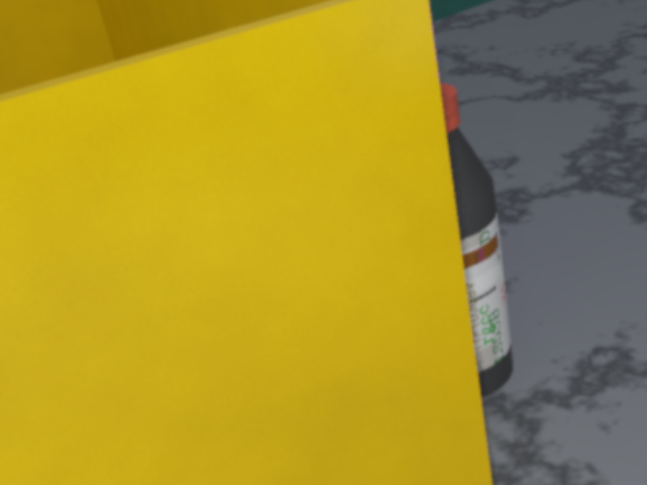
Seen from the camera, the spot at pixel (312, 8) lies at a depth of 21.9 cm.
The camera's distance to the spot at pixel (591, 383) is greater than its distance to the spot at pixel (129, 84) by 22.8 cm.
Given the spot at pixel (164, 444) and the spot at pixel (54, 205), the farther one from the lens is the spot at pixel (164, 444).
